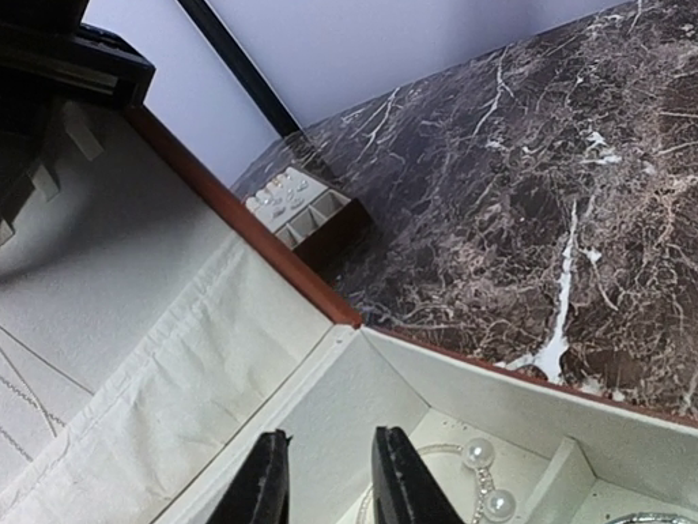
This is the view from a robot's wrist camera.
The distance separating the box located at 242,349 from the fingertips is 3.4 inches.
Distance from the claw tips to the jewelry located at 493,504 is estimated at 3.4 inches.
